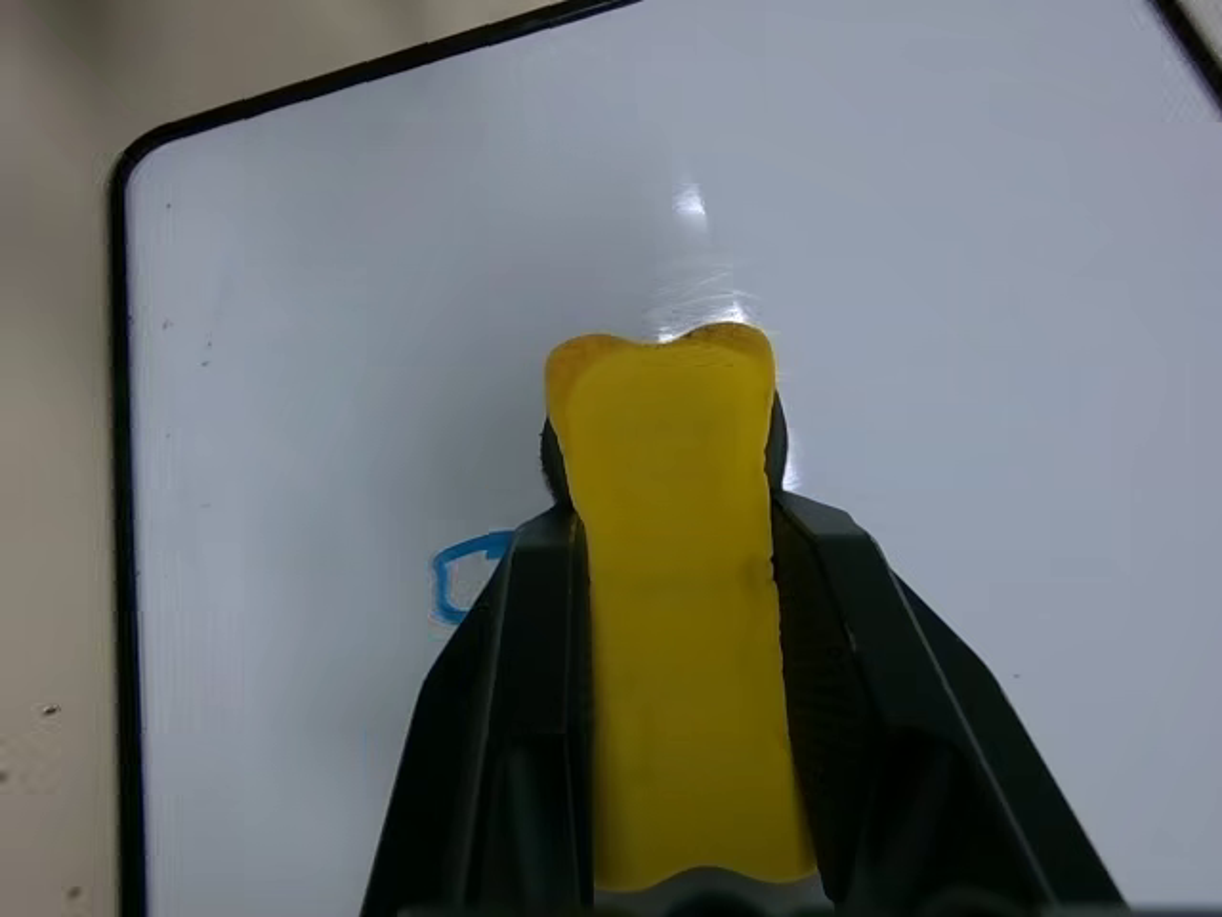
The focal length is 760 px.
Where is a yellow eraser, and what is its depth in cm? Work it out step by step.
Position in the image: (673, 629)
Endpoints: (657, 342), (700, 866)
Apparent size = sqrt((700 - 657)^2 + (866 - 342)^2) = 526 px
Real size: about 5.8 cm
Distance = focal length * real size / apparent size = 760 * 5.8 / 526 = 8.4 cm
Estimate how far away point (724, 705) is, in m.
0.08
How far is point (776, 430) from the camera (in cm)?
9.7
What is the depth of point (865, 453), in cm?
11.7
